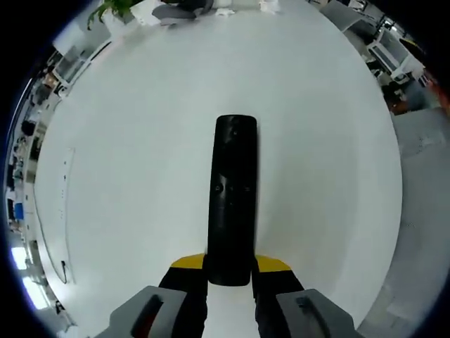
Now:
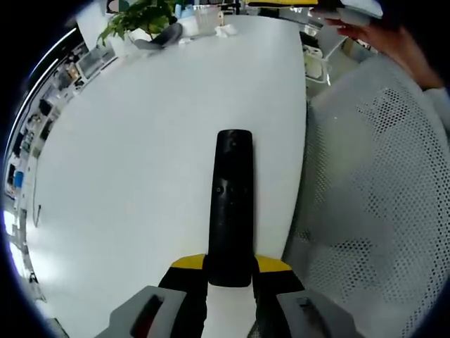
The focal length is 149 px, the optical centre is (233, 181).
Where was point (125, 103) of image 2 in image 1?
[203, 88]
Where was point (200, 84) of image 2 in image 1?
[322, 82]
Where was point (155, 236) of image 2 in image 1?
[346, 262]
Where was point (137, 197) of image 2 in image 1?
[327, 239]
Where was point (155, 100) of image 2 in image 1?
[277, 93]
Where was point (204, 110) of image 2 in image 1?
[351, 127]
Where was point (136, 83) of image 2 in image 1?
[196, 58]
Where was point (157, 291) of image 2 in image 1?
on the gripper
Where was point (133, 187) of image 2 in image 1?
[320, 230]
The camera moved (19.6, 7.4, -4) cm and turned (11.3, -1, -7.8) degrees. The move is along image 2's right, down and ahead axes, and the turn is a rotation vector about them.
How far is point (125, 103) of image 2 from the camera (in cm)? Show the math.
In image 1: (203, 88)
Lens distortion: too large to triangulate
Estimated depth ≈ 20.7 cm
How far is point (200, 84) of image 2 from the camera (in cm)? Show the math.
In image 1: (322, 82)
Lens distortion: too large to triangulate
Estimated depth ≈ 20.4 cm
